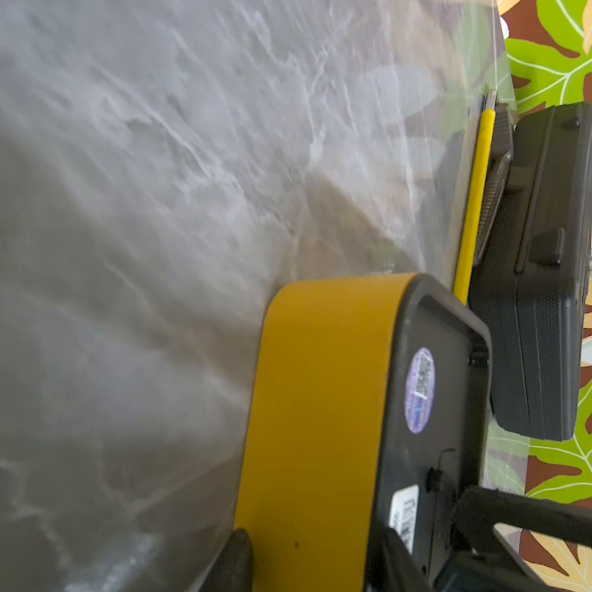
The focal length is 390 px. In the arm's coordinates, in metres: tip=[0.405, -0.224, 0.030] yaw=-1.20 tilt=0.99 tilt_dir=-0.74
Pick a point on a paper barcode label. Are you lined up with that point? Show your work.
Paper barcode label: at (406, 505)
Where the gripper would land, going straight down: (246, 523)
Error right in the picture ≈ 0.027 m
Error up in the picture ≈ 0.004 m
Picture right, in the arm's axes = (cos(yaw), sin(yaw)) = (cos(-1.20), sin(-1.20)) = (0.362, -0.932)
Picture up, in the arm's axes = (-sin(yaw), cos(yaw)) = (0.932, 0.362)
Move = error right * picture right + error up * picture up = 0.027 * (0.362, -0.932) + 0.004 * (0.932, 0.362) = (0.014, -0.024) m
New position = tip + move = (0.405, -0.224) + (0.014, -0.024) = (0.419, -0.248) m
Distance to move = sqrt(0.014^2 + (-0.024)^2) = 0.028 m
Lined up (within 0.02 m)? 0.028 >= 0.02, so no
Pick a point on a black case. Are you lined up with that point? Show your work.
Black case: at (528, 289)
Where the gripper would land, going straight down: (246, 523)
Error right in the picture ≈ 0.212 m
Error up in the picture ≈ 0.065 m
Picture right, in the arm's axes = (cos(yaw), sin(yaw)) = (cos(-1.20), sin(-1.20)) = (0.362, -0.932)
Picture up, in the arm's axes = (-sin(yaw), cos(yaw)) = (0.932, 0.362)
Move = error right * picture right + error up * picture up = 0.212 * (0.362, -0.932) + 0.065 * (0.932, 0.362) = (0.137, -0.174) m
New position = tip + move = (0.405, -0.224) + (0.137, -0.174) = (0.542, -0.398) m
Distance to move = sqrt(0.137^2 + (-0.174)^2) = 0.221 m
Lined up (within 0.02 m)? 0.221 >= 0.02, so no
